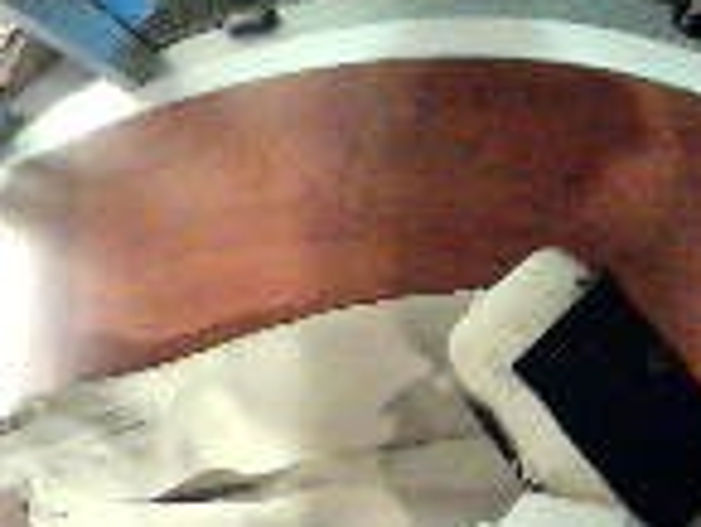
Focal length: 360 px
does the spot at (36, 331) sit closer to the lens than the spot at (142, 413) does
Options: Yes | No
No
What depth would a depth sensor at the camera report for the spot at (316, 408)?
Options: 12.8 cm | 8.8 cm | 18.5 cm | 6.1 cm
18.5 cm
If I'm looking through this camera, how far away is the spot at (311, 253)?
Options: 51.2 cm | 24.6 cm
24.6 cm
How far away from the viewer does the spot at (16, 302) sit?
Options: 80.3 cm | 40.5 cm | 113.1 cm | 57.0 cm
40.5 cm
What's the distance from my viewpoint to the spot at (611, 248)?
Options: 9.0 cm | 18.5 cm
18.5 cm
i need the depth for the spot at (297, 234)
Options: 46.8 cm | 159.0 cm | 25.4 cm | 86.3 cm
25.4 cm
